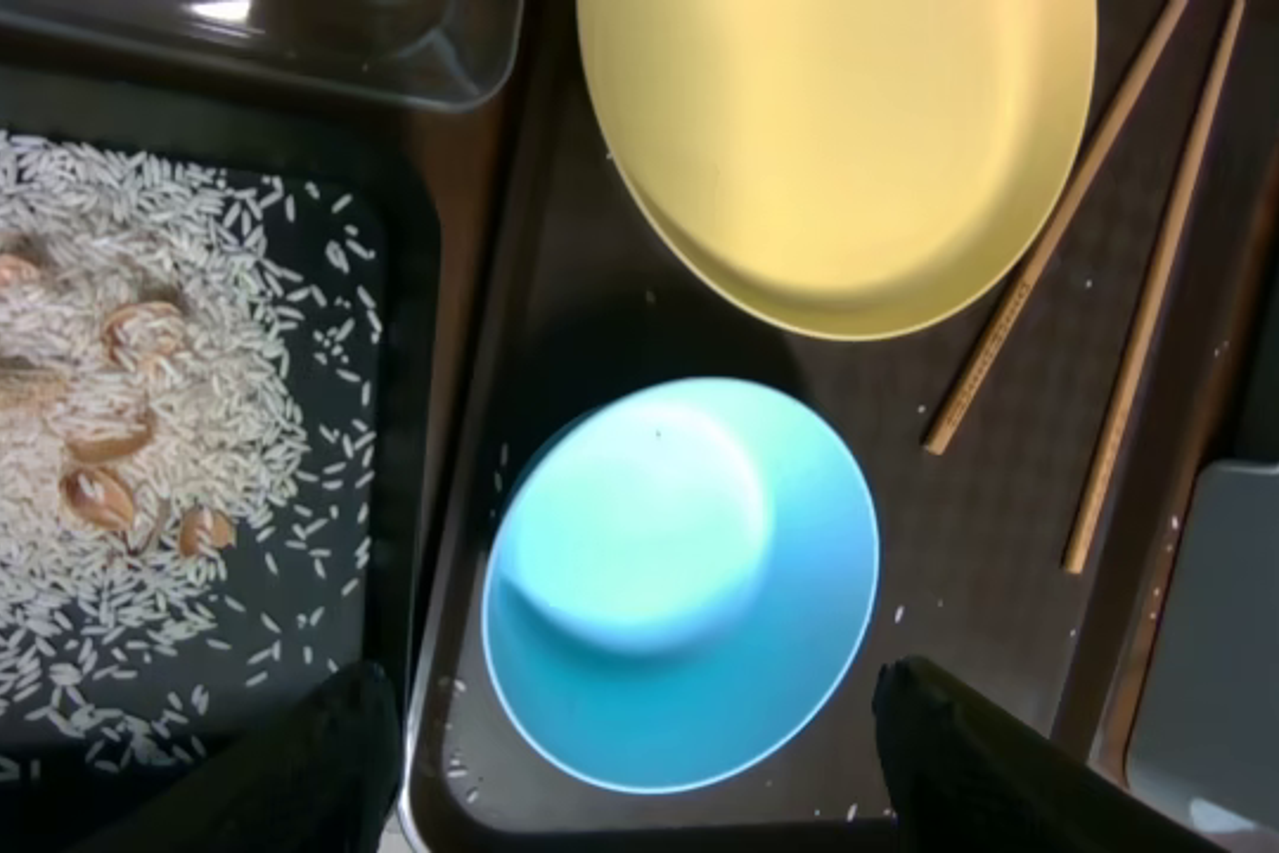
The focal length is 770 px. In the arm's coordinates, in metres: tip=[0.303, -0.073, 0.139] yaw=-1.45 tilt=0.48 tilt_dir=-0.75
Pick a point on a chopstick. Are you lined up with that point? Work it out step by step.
Chopstick: pixel (953, 411)
Going straight down, the gripper lands at: (449, 469)
Gap right in the image ≈ 0.186 m
Gap up in the image ≈ 0.011 m
Image right, in the arm's axes = (cos(yaw), sin(yaw)) = (cos(-1.45), sin(-1.45)) = (0.121, -0.993)
Image up, in the arm's axes = (-sin(yaw), cos(yaw)) = (0.993, 0.121)
Move = gap right × image right + gap up × image up = 0.186 × (0.121, -0.993) + 0.011 × (0.993, 0.121) = (0.033, -0.183) m
New position = tip + move = (0.303, -0.073) + (0.033, -0.183) = (0.336, -0.256) m
Distance to move = √(0.033² + (-0.183)²) = 0.186 m
Lined up (within 0.02 m)? 0.186 ≥ 0.02, so no
